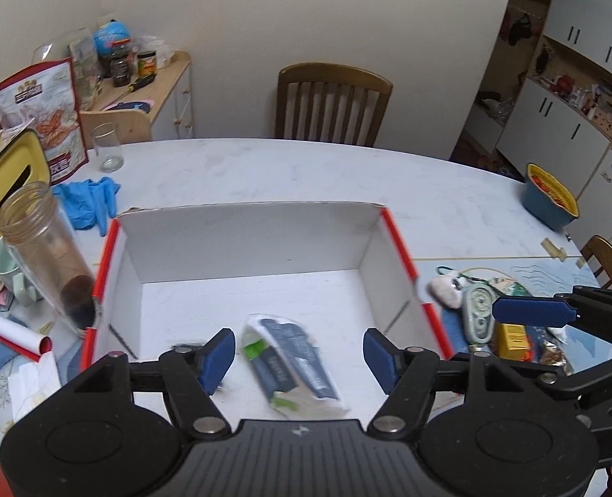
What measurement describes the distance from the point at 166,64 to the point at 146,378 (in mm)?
1095

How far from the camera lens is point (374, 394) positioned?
28.8 cm

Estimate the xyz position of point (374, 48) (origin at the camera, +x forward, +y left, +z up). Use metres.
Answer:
(1.010, -0.275, 0.794)

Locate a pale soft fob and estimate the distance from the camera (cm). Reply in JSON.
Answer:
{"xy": [447, 291], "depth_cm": 36.8}

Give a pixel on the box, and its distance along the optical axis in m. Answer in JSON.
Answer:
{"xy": [246, 230], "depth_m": 0.311}

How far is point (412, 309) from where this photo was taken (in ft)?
0.875

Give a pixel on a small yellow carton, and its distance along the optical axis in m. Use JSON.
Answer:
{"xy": [512, 341], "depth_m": 0.306}

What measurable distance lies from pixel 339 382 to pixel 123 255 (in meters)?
0.254

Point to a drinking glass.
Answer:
(108, 148)

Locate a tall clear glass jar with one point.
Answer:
[45,255]

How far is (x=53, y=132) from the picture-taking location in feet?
1.216

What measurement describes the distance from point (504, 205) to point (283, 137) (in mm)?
869

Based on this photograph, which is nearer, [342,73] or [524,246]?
[524,246]

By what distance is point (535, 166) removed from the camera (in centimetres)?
62.0

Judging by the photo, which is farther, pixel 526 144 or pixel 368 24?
pixel 526 144

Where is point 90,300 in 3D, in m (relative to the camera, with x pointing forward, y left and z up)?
(0.245, 0.212, -0.049)

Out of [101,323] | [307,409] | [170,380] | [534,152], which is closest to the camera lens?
[170,380]

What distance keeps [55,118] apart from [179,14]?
73.1 cm

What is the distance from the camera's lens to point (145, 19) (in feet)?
2.459

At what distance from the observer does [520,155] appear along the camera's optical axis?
6.753ft

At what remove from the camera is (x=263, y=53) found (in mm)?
972

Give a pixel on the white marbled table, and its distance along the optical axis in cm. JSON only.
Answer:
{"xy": [303, 173], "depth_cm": 52.7}

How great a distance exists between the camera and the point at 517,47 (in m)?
1.934
